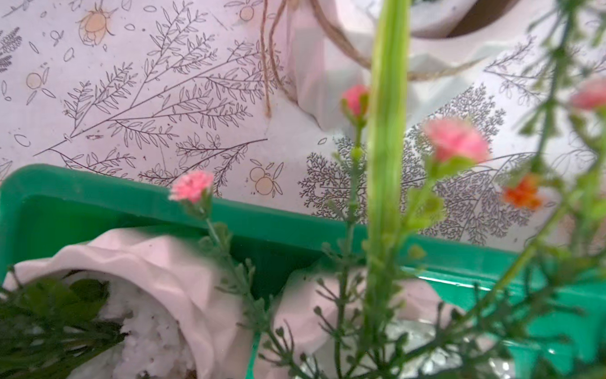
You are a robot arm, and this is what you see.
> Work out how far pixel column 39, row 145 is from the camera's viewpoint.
Roughly 16.4 cm from the viewpoint.
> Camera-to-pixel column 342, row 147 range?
Somewhere near 17.4 cm.
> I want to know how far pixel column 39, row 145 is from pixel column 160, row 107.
My estimate is 7.4 cm.
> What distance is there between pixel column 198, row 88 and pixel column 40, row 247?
Close to 10.8 cm.
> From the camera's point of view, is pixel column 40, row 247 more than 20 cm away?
No
